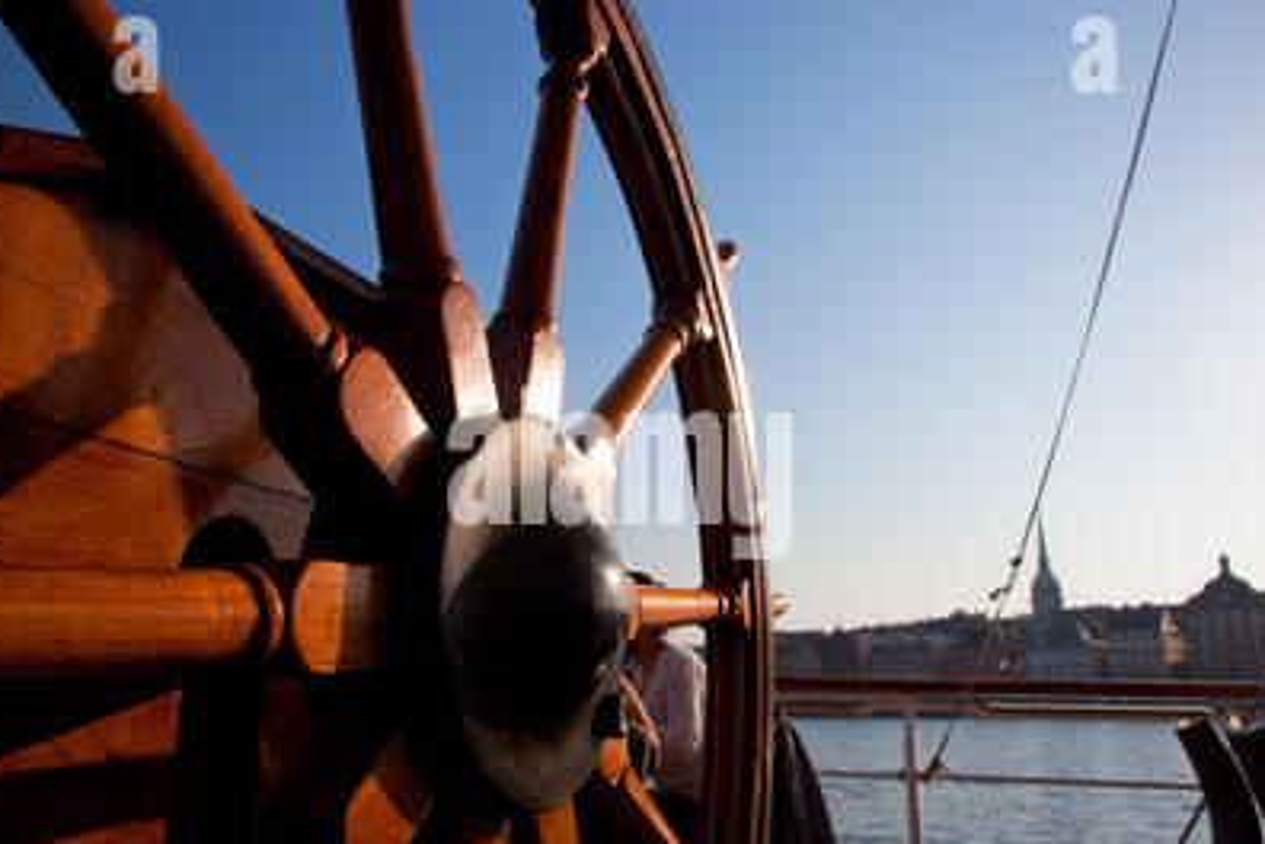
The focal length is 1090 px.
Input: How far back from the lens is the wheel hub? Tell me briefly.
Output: The camera is 76.8cm from the wheel hub.
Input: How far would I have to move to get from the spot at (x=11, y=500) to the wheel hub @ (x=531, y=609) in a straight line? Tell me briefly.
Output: ~33.6cm
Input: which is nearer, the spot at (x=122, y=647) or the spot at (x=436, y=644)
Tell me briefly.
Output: It's the spot at (x=122, y=647).
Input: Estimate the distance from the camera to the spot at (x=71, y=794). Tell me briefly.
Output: 70.0cm, roughly.
